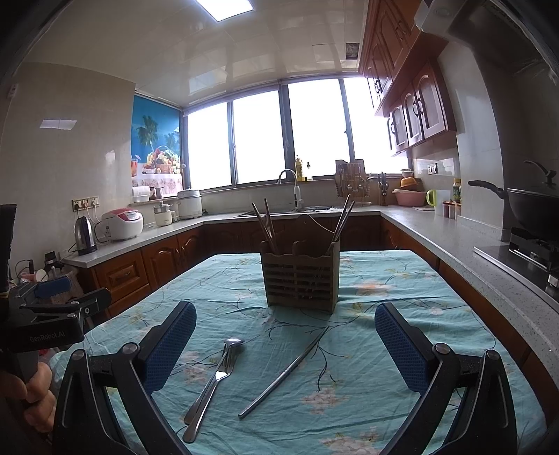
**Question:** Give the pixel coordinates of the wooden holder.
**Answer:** (x=300, y=277)

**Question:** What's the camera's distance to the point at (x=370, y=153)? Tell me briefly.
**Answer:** The depth of the point at (x=370, y=153) is 78.1 in.

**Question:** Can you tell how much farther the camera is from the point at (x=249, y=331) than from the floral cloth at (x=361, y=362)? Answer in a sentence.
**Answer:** The depth offset of the point at (x=249, y=331) relative to the floral cloth at (x=361, y=362) is 4.0 in.

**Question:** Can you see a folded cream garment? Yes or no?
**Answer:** No.

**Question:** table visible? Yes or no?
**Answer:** Yes.

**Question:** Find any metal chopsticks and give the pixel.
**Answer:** (x=287, y=373)

